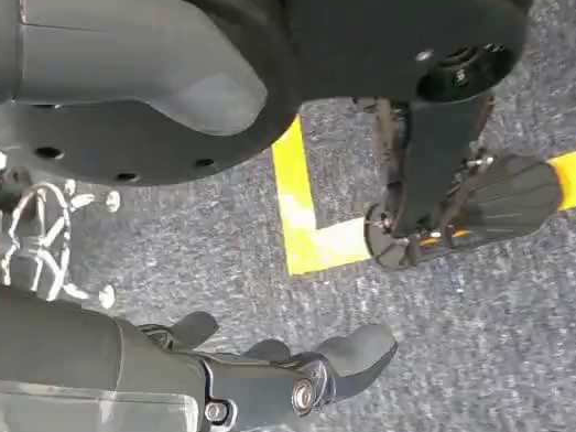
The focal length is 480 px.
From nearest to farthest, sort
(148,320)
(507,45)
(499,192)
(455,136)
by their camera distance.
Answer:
(507,45), (455,136), (499,192), (148,320)

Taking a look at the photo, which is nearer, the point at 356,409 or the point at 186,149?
the point at 186,149

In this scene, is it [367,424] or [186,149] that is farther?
[367,424]

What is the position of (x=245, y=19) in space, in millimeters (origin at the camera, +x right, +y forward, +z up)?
(-12, 130, 54)

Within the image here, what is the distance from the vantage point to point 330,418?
26.84 inches

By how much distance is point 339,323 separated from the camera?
0.69m

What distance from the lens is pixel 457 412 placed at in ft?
1.92

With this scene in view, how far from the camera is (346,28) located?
19.6cm

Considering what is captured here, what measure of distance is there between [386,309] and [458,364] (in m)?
0.12

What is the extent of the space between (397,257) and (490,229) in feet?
0.40

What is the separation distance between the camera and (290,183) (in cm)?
78.6

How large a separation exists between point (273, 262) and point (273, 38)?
0.65m

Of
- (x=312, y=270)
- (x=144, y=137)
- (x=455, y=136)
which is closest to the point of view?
(x=144, y=137)

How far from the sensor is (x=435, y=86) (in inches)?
10.52

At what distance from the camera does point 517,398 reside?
549 mm

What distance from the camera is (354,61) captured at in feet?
0.72

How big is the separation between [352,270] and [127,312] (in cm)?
52.0

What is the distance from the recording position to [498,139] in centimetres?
60.0

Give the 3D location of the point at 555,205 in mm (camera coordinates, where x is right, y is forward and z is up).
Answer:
(299, 545, 12)

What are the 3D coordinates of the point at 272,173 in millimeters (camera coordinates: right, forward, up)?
(-27, 802, 71)

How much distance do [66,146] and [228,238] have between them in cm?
67.9

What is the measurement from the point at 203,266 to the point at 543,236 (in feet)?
1.80

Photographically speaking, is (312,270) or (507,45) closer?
(507,45)
